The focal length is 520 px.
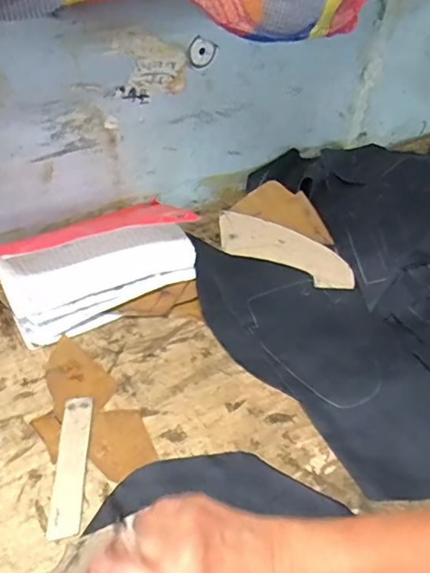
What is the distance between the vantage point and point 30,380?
47.5cm

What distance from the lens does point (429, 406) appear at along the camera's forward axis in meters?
0.469

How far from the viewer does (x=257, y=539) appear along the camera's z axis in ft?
1.050

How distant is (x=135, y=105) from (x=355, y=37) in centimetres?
30.5

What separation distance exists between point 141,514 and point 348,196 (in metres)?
0.454

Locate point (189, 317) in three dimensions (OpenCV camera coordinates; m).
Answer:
(-0.027, 0.033, 0.548)

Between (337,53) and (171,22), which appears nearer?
(171,22)

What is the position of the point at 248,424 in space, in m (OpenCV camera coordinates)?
(0.029, 0.122, 0.459)

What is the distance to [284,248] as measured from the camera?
607 millimetres

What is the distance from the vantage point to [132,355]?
50.4 cm

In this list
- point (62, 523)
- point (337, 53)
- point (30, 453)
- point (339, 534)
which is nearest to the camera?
point (339, 534)

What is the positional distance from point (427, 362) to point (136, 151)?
1.255ft

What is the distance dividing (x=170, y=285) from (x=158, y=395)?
125mm

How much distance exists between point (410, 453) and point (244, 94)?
439 millimetres

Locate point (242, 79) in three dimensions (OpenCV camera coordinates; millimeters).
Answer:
(32, -242, 621)

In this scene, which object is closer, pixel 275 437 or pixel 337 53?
pixel 275 437

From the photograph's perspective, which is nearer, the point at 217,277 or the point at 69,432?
the point at 69,432

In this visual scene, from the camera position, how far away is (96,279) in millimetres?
525

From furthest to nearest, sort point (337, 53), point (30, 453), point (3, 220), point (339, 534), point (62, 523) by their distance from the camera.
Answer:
point (337, 53), point (3, 220), point (30, 453), point (62, 523), point (339, 534)

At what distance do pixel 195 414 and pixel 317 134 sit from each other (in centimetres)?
45.9

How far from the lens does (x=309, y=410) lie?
0.473 metres

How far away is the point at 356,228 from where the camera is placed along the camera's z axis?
1.976ft

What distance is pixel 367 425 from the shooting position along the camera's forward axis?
45.6cm
